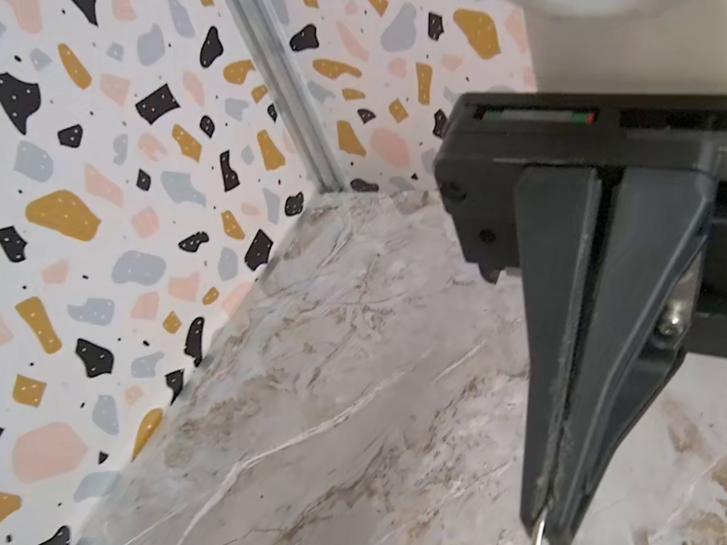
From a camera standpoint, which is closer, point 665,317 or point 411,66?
point 665,317

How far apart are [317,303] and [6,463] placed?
1.049 ft

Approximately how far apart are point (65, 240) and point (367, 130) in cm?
40.6

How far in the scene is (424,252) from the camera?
2.213 feet

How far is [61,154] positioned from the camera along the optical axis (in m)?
0.606

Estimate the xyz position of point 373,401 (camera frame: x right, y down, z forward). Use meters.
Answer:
(0.011, 0.119, 0.537)

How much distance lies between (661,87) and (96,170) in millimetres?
588

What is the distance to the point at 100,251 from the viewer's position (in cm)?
62.7

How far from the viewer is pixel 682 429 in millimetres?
388

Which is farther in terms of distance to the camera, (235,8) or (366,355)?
(235,8)

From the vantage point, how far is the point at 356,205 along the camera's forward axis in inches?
31.66

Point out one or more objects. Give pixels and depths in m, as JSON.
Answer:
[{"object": "grey marbled table", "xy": [300, 460], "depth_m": 0.518}]

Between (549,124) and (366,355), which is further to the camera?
(366,355)

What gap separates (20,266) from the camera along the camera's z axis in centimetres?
56.8

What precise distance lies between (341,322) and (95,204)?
0.841 feet

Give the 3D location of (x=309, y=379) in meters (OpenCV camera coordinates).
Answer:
(-0.054, 0.108, 0.594)

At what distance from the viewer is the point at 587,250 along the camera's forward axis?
12.4 cm

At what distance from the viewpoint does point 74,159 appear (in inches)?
24.17
